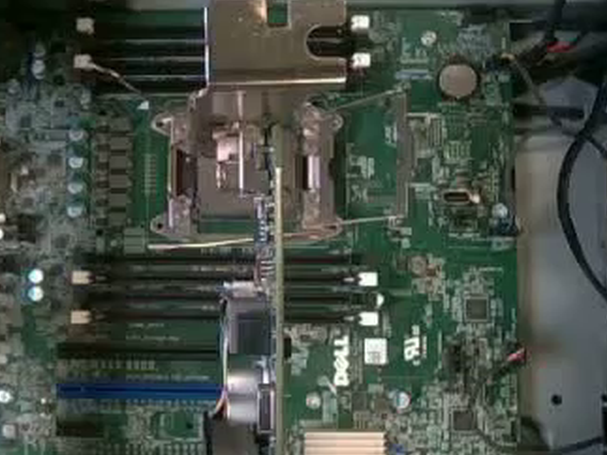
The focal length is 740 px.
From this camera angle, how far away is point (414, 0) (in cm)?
40.7

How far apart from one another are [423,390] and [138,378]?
14.8 cm

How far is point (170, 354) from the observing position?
1.261 feet

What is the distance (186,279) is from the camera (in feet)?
1.275

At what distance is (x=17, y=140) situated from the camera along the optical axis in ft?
1.279

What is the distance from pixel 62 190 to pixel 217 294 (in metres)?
0.101

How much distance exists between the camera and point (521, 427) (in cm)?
40.1

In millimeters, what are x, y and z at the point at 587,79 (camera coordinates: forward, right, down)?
(427, 150, -79)

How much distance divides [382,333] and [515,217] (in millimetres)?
92

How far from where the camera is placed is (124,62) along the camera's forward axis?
1.302 feet

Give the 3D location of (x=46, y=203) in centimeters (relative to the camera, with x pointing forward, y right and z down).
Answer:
(38.7, -14.0, -1.3)

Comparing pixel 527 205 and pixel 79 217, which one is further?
pixel 527 205

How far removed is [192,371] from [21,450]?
102 mm

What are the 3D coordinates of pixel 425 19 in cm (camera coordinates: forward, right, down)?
(41.3, 6.4, -11.1)

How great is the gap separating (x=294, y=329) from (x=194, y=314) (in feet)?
0.173

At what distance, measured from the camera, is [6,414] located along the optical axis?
0.376 metres

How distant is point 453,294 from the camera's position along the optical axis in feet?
1.310

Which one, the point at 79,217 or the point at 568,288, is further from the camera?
the point at 568,288

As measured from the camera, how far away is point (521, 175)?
0.418 m

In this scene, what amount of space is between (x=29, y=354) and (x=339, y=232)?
0.178 metres
